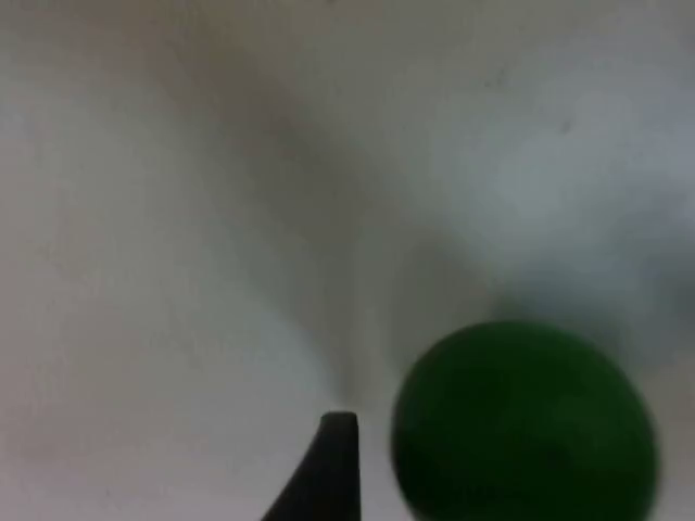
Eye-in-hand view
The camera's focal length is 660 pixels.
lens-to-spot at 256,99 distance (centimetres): 13
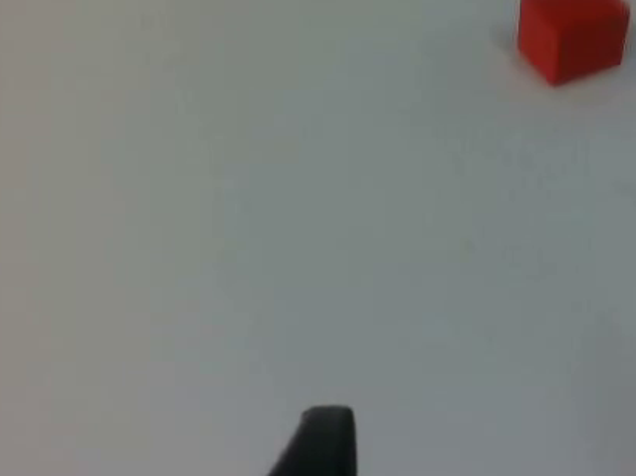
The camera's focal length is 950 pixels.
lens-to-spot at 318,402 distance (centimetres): 45
